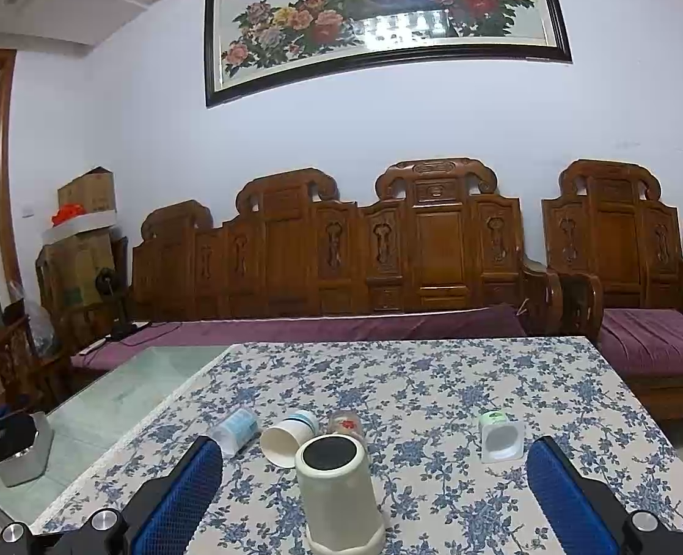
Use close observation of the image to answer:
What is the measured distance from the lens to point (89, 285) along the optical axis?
1.82m

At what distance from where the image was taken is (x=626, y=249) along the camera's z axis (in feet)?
4.25

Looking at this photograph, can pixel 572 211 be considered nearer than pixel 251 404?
No

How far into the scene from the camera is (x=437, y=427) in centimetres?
55.9

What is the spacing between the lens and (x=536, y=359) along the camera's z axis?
740mm

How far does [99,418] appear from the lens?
28.04 inches

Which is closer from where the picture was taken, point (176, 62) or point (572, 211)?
point (572, 211)

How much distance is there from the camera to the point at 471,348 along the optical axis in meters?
0.85

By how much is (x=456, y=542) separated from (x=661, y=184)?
5.901 ft

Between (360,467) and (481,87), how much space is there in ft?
5.41

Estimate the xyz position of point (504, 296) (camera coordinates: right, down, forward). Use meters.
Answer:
(0.674, 0.063, 1.456)

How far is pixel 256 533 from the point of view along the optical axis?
37.2 cm

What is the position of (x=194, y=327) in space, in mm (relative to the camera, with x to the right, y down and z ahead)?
(-734, 227, 1764)

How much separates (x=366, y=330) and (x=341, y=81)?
1165 millimetres

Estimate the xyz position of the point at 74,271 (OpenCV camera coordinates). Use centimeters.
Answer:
(-152.1, -10.2, 175.7)

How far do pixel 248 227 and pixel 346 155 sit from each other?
0.59 meters

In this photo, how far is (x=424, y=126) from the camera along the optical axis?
1.55 meters

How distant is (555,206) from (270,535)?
62.06 inches

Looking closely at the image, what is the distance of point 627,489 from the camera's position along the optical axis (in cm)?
32.0

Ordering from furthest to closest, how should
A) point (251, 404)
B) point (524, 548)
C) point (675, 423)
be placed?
1. point (675, 423)
2. point (251, 404)
3. point (524, 548)

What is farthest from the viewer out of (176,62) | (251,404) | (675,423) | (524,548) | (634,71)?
(176,62)

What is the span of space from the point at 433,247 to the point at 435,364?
0.85m

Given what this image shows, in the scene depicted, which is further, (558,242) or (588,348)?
(558,242)
